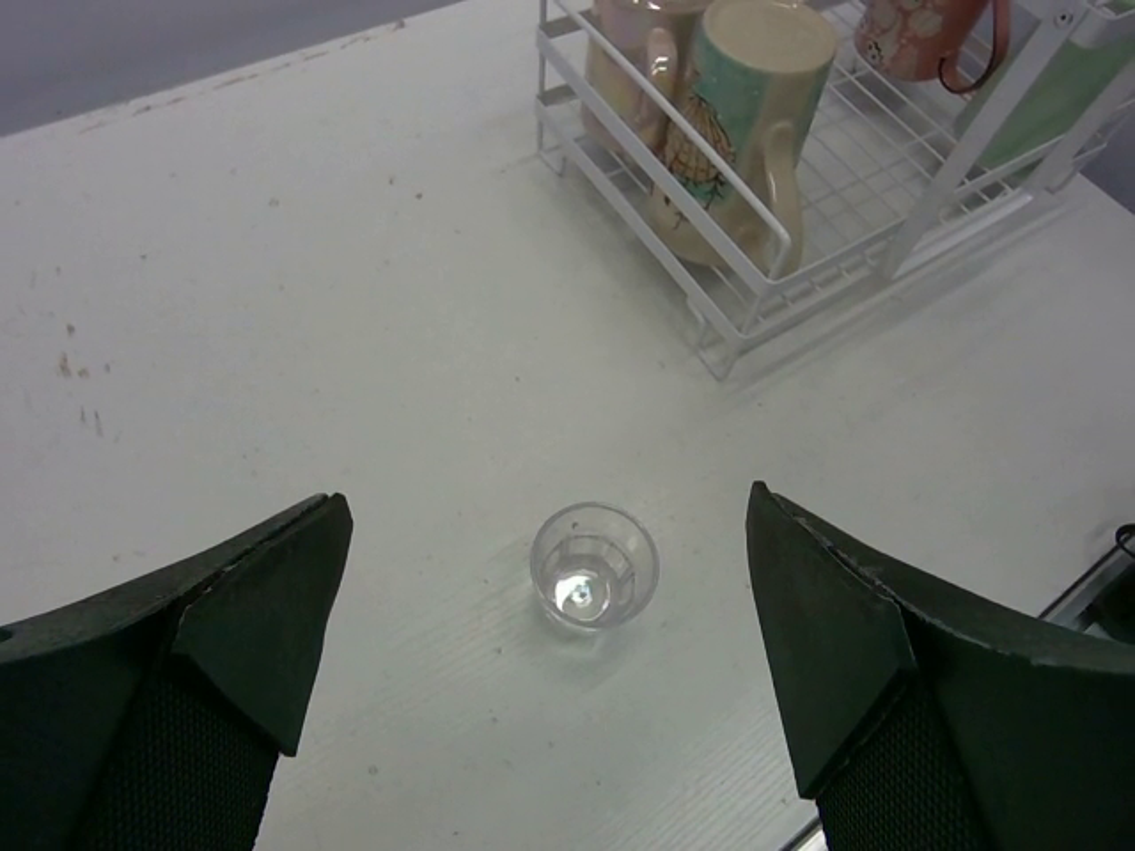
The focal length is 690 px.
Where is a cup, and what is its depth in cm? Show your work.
Location: (593, 554)
Endpoints: (576, 504), (612, 625)
Apparent span = sqrt((612 - 576)^2 + (625 - 504)^2) = 126 px
Actual span ≈ 7.4 cm
Distance = focal length * actual span / apparent span = 690 * 7.4 / 126 = 40.5 cm
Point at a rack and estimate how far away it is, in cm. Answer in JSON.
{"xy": [896, 190], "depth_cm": 58.3}
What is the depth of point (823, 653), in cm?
10.5
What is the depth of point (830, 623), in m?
0.102
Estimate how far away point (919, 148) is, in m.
0.611
